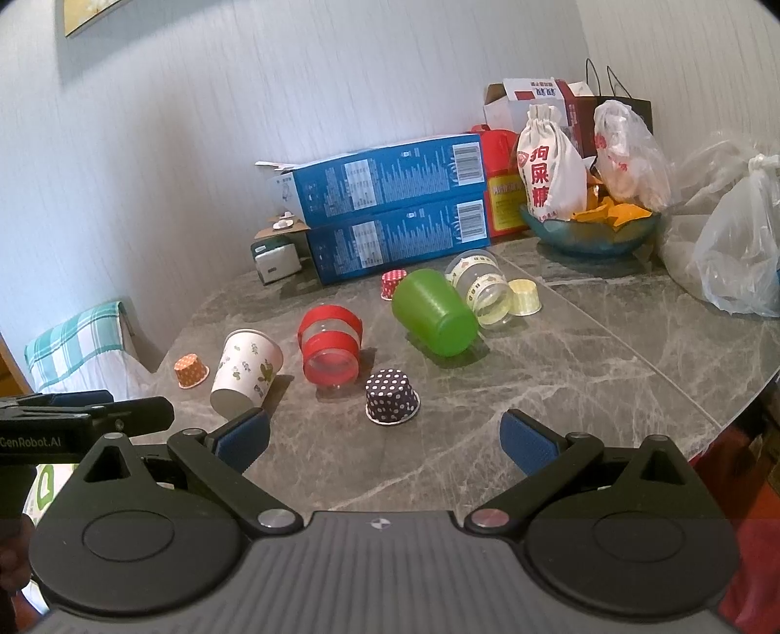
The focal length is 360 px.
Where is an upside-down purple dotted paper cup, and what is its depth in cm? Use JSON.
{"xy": [391, 395], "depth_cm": 29.8}
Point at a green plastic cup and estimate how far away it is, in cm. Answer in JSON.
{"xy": [434, 312], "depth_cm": 35.4}
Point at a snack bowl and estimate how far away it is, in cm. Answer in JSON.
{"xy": [593, 229], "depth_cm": 42.6}
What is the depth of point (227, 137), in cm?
67.8
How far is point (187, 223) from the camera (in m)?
0.743
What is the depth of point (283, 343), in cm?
47.4
